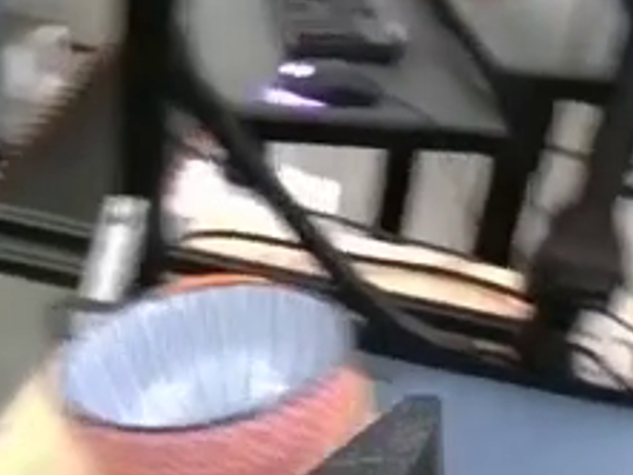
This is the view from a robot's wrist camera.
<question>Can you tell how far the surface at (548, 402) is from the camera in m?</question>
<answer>0.796</answer>
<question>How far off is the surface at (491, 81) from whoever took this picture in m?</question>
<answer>1.108</answer>
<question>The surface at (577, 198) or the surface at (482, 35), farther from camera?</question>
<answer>surface at (482, 35)</answer>
